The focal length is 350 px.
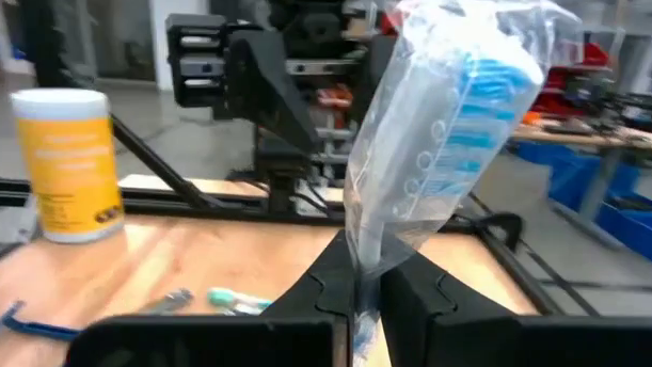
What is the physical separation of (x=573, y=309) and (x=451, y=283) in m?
2.243

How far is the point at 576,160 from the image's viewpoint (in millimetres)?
3063

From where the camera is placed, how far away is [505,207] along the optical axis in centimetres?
309.1

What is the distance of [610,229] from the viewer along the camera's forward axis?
2628 millimetres

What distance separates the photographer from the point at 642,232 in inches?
94.24

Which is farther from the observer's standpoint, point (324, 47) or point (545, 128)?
point (545, 128)

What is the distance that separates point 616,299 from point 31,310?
2525mm

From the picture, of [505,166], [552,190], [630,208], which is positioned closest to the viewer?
[630,208]

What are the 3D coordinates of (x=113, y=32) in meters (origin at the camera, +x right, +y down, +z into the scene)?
(-2.976, -2.116, 4.846)

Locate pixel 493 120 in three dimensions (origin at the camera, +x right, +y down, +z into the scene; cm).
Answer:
(3.1, -1.2, 6.3)

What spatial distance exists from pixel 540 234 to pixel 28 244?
117.67 inches

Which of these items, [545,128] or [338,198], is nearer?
[338,198]

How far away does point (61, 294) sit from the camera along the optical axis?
412 millimetres

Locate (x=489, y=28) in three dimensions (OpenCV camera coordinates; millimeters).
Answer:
(30, -28, 62)

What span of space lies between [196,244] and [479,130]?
21.19 inches

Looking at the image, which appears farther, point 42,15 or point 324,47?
point 42,15

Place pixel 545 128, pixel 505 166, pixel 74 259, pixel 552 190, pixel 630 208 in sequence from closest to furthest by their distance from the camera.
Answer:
pixel 74 259 < pixel 545 128 < pixel 630 208 < pixel 552 190 < pixel 505 166

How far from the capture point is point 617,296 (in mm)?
1932

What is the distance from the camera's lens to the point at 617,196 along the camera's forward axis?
2.908 metres

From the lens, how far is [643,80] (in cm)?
418.3

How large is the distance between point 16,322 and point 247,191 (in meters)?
0.420

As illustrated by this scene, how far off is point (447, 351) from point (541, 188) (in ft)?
13.911

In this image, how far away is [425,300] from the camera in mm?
63
